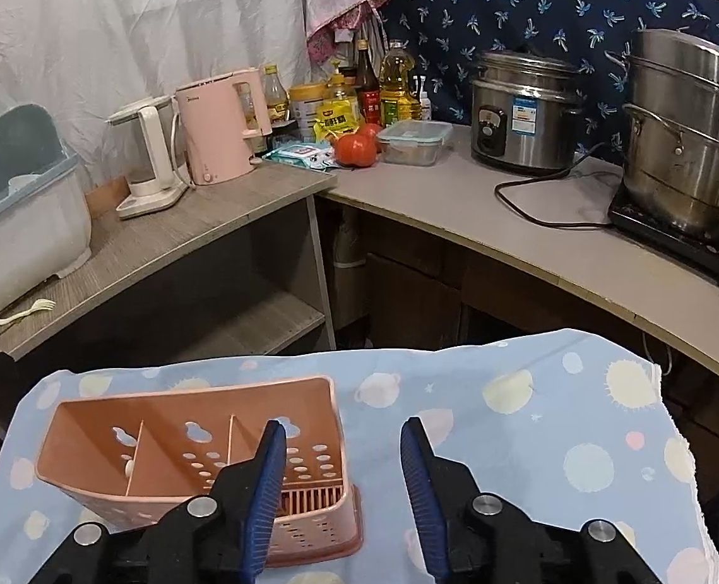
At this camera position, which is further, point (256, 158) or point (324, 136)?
point (324, 136)

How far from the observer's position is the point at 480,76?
723 millimetres

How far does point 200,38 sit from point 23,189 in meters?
0.617

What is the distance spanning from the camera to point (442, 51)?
3.419 ft

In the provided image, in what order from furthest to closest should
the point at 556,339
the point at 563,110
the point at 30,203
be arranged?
1. the point at 563,110
2. the point at 30,203
3. the point at 556,339

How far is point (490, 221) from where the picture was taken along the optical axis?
604 mm

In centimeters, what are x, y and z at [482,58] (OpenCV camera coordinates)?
(26.3, -50.5, 70.2)

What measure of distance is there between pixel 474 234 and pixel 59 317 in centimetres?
63.0

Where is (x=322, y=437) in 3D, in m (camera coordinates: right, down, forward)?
(-0.022, 0.090, 0.230)

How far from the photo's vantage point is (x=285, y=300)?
1010mm

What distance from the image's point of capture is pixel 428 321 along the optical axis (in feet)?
2.994

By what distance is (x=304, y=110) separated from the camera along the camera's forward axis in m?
0.922

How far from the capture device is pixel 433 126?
0.871 m

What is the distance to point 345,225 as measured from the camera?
35.73 inches

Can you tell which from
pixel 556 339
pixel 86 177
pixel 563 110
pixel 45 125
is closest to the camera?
pixel 556 339

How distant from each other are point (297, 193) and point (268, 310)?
1.266 ft

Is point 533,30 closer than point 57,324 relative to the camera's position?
No

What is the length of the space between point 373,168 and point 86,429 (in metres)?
0.758

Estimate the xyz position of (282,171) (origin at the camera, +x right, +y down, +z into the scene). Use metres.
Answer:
(-0.161, -0.261, 0.803)

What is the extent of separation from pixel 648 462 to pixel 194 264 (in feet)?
3.495

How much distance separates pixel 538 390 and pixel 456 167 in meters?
0.608

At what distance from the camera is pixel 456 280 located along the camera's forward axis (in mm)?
778

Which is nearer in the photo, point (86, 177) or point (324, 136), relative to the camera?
point (86, 177)
